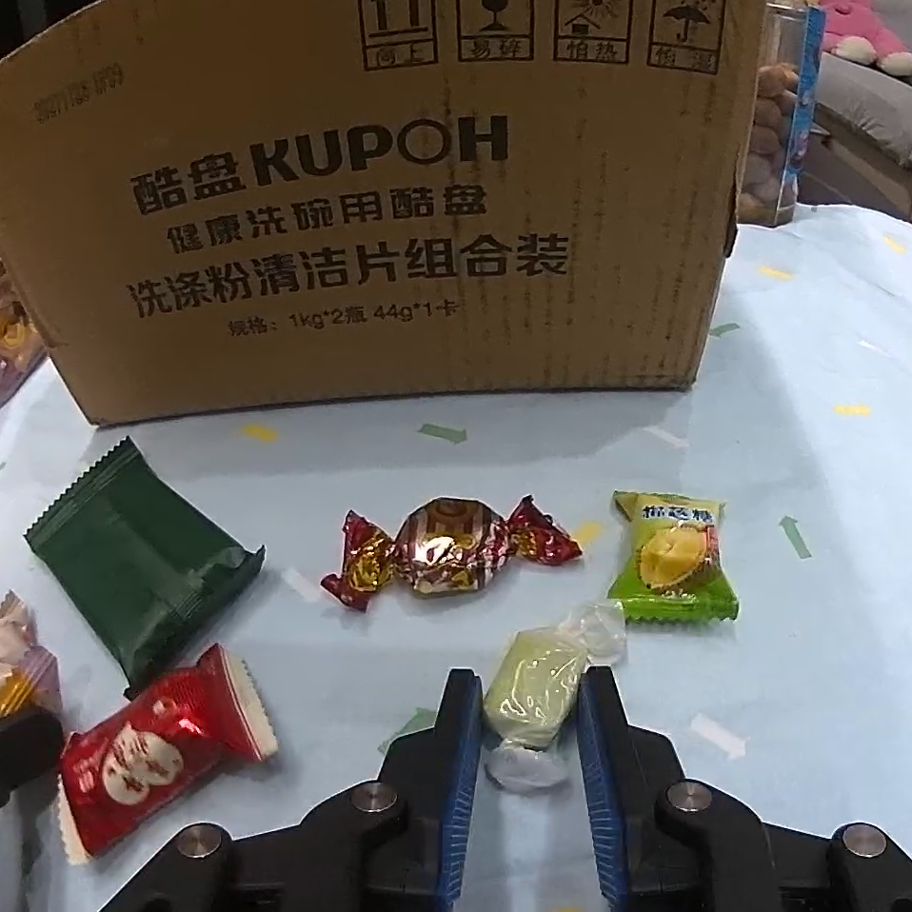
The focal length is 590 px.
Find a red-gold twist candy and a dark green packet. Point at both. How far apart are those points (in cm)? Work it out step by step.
Red-gold twist candy: pixel (453, 544), depth ≈ 13.9 cm
Dark green packet: pixel (136, 556), depth ≈ 14.1 cm
Offset across the image ≈ 9.5 cm
Depth offset = 14.1 - 13.9 = 0.2 cm
Straight-line distance = sqrt(offset across the image^2 + depth offset^2) = sqrt(9.5^2 + 0.2^2) = 9.5 cm
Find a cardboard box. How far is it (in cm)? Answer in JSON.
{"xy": [443, 144], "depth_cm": 11.9}
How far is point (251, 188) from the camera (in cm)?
12.2
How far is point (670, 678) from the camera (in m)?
0.132
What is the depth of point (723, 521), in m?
0.160
